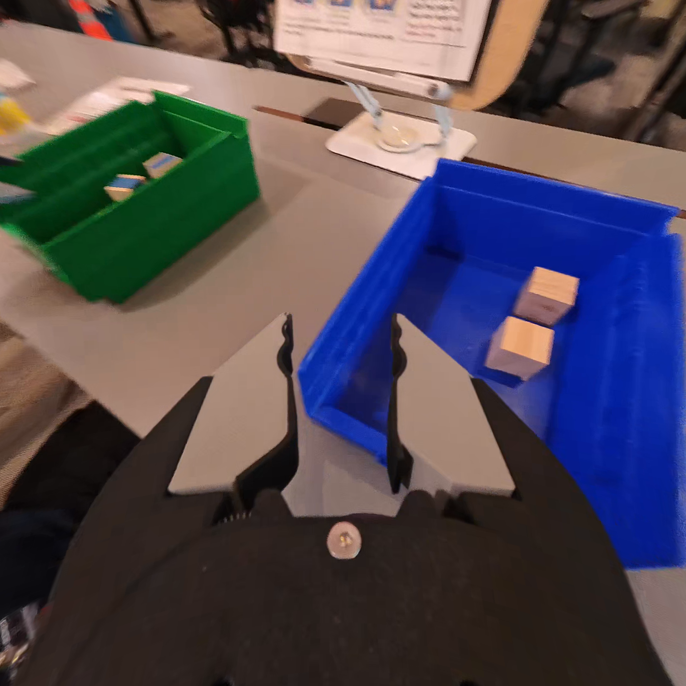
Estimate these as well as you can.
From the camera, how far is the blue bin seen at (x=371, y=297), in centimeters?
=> 26 centimeters
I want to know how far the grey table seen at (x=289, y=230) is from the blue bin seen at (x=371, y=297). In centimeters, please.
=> 22 centimeters
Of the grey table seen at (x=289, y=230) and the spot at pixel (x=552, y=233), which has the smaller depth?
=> the spot at pixel (x=552, y=233)
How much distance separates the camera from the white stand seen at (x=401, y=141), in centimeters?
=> 50 centimeters
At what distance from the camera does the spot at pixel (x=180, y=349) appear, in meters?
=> 0.33 meters
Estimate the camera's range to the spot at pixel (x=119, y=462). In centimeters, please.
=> 43 centimeters
